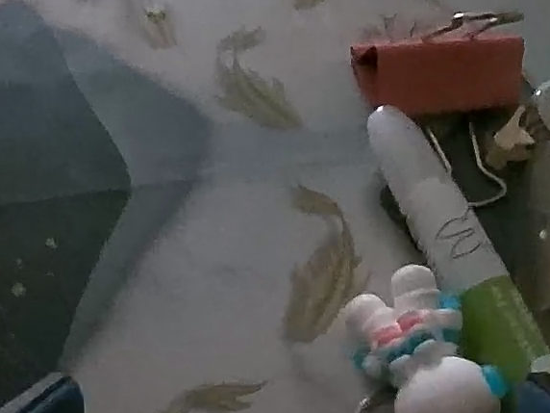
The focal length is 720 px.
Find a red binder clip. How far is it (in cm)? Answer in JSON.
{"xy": [453, 69], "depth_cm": 22.0}
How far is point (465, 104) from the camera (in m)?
0.226
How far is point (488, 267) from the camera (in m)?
0.181
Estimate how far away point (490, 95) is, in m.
0.226
